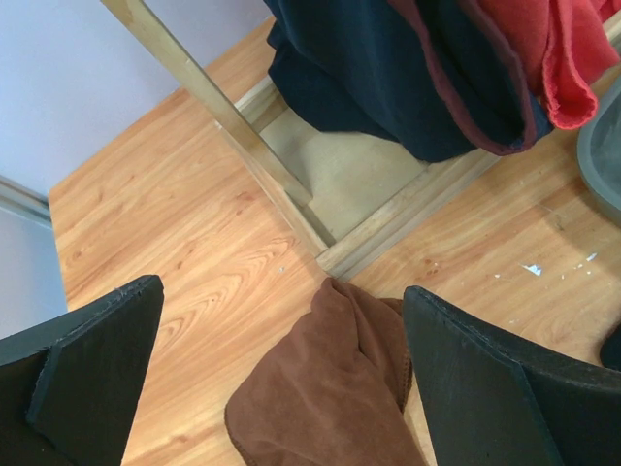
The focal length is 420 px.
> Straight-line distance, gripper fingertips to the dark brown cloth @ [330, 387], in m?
0.206
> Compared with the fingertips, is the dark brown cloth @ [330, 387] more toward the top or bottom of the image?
bottom
